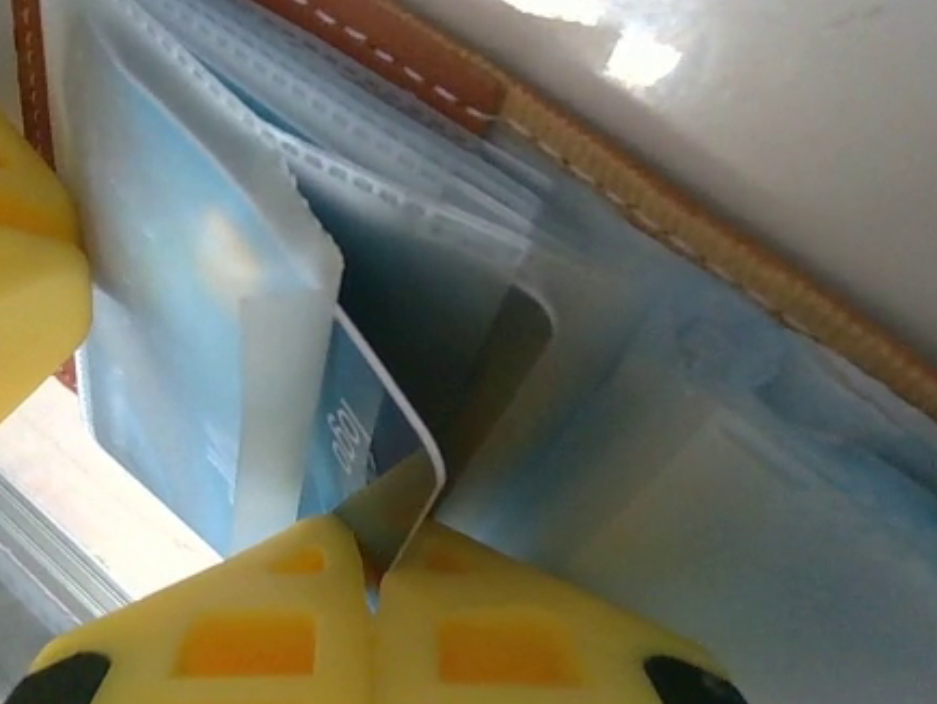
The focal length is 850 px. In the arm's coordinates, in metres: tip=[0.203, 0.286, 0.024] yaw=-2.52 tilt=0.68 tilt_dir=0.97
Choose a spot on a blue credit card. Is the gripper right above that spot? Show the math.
Blue credit card: at (368, 432)
Going straight down, the gripper lands at: (439, 482)
Offset right in the image ~ 0.000 m
Offset up in the image ~ 0.024 m
Image right, in the arm's axes = (cos(yaw), sin(yaw)) = (cos(-2.52), sin(-2.52)) = (-0.813, -0.582)
Image up, in the arm's axes = (-sin(yaw), cos(yaw)) = (0.582, -0.813)
Move = offset right * image right + offset up * image up = 0.000 * (-0.813, -0.582) + 0.024 * (0.582, -0.813) = (0.014, -0.020) m
New position = tip + move = (0.203, 0.286) + (0.014, -0.020) = (0.217, 0.266) m
Length of the move = sqrt(0.014**2 + (-0.020)**2) = 0.024 m
Lined up (within 0.02 m)? 0.024 >= 0.02, so no
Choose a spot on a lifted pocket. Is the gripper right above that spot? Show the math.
Lifted pocket: at (195, 320)
Going straight down, the gripper lands at: (439, 482)
Offset right in the image ~ -0.023 m
Offset up in the image ~ 0.024 m
Image right, in the arm's axes = (cos(yaw), sin(yaw)) = (cos(-2.52), sin(-2.52)) = (-0.813, -0.582)
Image up, in the arm's axes = (-sin(yaw), cos(yaw)) = (0.582, -0.813)
Move = offset right * image right + offset up * image up = -0.023 * (-0.813, -0.582) + 0.024 * (0.582, -0.813) = (0.033, -0.006) m
New position = tip + move = (0.203, 0.286) + (0.033, -0.006) = (0.236, 0.280) m
Length of the move = sqrt(0.033**2 + (-0.006)**2) = 0.034 m
Lined up (within 0.02 m)? 0.034 >= 0.02, so no
